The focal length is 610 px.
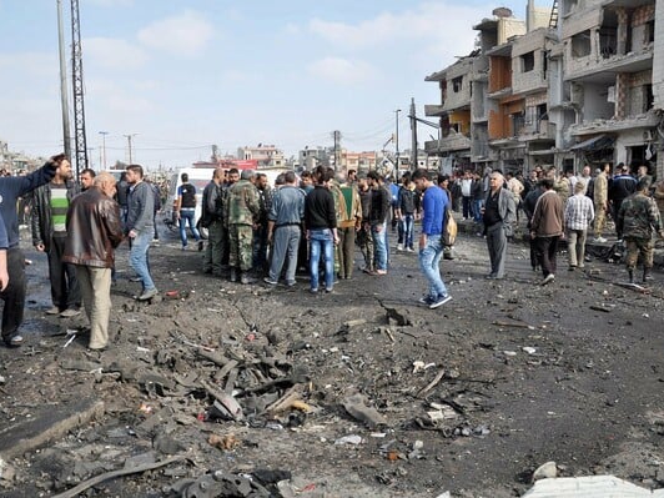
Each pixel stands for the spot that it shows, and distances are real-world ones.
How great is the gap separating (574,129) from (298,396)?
30002 millimetres

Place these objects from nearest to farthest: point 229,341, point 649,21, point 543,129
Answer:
point 229,341, point 649,21, point 543,129

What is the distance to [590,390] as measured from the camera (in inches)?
217

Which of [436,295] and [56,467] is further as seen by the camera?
[436,295]

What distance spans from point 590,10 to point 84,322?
3016 cm

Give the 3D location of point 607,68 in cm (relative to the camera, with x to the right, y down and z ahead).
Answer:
(1278, -841, 2818)

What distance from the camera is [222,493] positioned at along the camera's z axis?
3564mm

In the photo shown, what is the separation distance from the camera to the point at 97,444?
4392mm

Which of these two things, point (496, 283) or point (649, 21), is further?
point (649, 21)

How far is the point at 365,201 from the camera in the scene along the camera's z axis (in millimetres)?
11596

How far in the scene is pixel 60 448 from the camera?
4281 millimetres

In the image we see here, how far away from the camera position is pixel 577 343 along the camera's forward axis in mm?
6930

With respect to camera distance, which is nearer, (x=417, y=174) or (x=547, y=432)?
(x=547, y=432)

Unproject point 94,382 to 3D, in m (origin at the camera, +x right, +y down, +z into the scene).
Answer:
(-2.15, 1.21, 5.48)

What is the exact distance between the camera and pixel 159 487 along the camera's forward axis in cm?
380

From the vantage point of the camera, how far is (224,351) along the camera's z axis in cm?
716

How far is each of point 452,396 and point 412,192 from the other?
9.33 m

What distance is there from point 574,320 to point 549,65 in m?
30.6

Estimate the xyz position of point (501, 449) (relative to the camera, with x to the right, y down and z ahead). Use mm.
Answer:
(1232, 1464, 4415)

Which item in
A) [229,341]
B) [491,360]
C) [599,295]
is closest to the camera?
[491,360]

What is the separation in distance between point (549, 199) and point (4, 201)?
8.25m

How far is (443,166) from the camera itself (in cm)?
5270

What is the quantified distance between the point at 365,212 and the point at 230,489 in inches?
327
